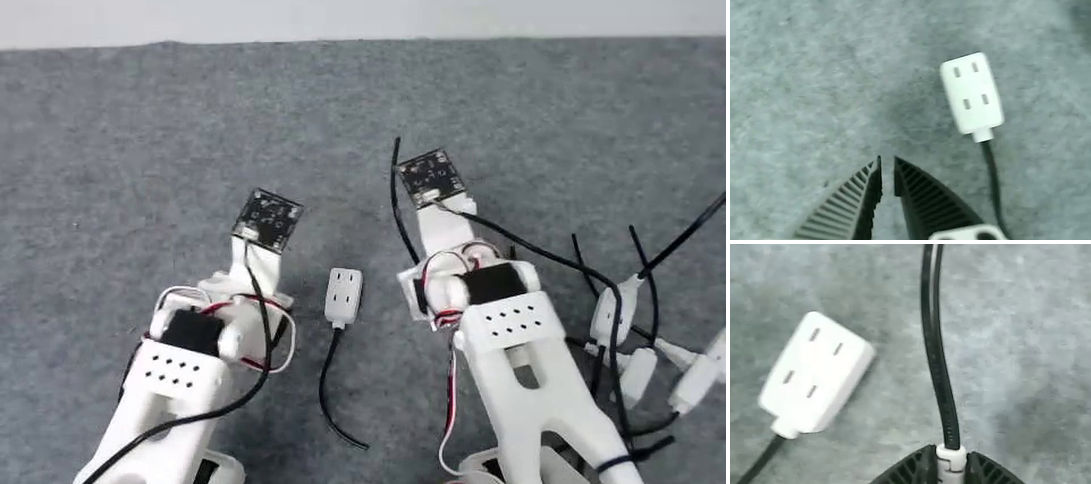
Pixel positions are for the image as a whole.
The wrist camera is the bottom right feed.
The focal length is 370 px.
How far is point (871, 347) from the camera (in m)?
0.181
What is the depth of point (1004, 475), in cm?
11.6
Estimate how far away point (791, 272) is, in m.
0.189
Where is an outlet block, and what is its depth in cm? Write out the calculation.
Position in the image: (815, 380)
Edge pixels: (777, 435), (844, 328)
Size in pixels = √((844 − 777)² + (435 − 328)²) = 126 px
Physical size ≈ 5.9 cm
Distance from the camera = focal length × physical size / size in pixels = 370 × 5.9 / 126 = 17.3 cm
